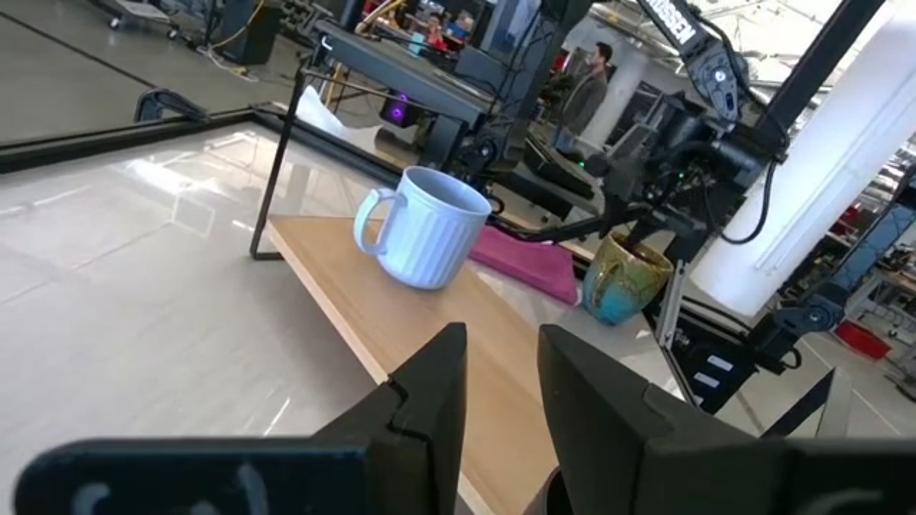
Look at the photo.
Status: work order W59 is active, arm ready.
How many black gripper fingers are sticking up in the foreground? There are two black gripper fingers in the foreground.
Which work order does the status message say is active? W59
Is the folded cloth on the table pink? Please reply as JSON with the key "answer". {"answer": "yes"}
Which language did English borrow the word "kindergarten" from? German
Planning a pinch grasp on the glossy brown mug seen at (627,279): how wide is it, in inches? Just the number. 3.9
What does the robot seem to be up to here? It seems to be reaching toward a mug, perhaps to pick it up.
